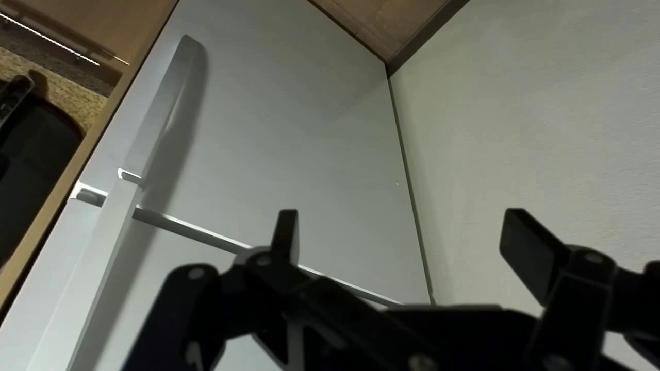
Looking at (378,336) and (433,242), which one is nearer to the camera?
(378,336)

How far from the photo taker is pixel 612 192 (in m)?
0.76

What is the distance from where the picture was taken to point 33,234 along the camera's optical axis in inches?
21.14

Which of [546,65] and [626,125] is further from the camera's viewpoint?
[546,65]

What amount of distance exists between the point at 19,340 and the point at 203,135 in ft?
1.31

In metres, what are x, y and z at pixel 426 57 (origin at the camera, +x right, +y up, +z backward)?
(0.368, 0.502, -1.476)

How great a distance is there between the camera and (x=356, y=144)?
42.34 inches

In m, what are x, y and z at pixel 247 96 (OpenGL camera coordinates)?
(-0.192, 0.204, -0.852)

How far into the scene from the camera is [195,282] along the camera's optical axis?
102mm

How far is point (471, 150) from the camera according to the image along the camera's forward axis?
1.10 m

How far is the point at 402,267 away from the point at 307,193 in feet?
1.00

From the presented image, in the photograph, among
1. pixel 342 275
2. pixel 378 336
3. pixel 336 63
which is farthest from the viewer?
pixel 336 63

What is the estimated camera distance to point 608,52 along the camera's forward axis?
90.1 centimetres

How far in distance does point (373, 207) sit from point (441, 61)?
739mm

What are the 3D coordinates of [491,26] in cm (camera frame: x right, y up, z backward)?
(53.1, 53.8, -126.7)

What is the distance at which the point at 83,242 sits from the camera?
548 millimetres

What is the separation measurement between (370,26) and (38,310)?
57.89 inches

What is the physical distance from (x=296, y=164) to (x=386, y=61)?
3.385 feet

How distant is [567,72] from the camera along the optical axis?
96.7cm

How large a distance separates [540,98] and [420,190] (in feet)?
1.35

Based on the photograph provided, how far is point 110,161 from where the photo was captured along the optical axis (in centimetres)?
55.2

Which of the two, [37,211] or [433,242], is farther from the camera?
[433,242]

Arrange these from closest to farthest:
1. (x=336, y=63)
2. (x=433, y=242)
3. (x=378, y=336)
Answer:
1. (x=378, y=336)
2. (x=433, y=242)
3. (x=336, y=63)
